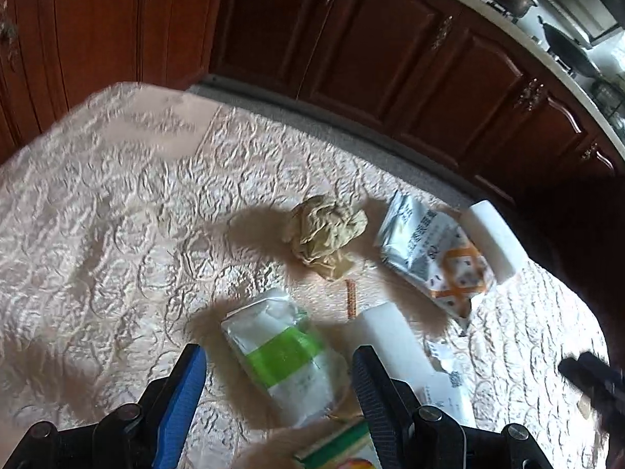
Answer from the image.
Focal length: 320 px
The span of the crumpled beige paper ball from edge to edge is 4.4cm.
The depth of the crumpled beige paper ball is 20.3cm.
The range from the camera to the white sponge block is 17.8cm.
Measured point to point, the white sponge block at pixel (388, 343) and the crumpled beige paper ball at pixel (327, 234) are 7.9cm apart.
